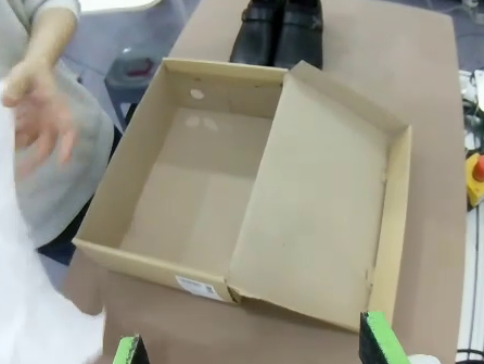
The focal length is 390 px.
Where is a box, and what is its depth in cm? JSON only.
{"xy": [206, 223], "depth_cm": 60.0}
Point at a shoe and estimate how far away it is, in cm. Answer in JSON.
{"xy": [301, 44], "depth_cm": 66.5}
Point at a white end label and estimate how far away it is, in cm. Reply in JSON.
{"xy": [208, 288], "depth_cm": 49.1}
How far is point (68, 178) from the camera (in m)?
0.677
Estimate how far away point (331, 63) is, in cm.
71.4
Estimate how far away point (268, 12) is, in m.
0.692
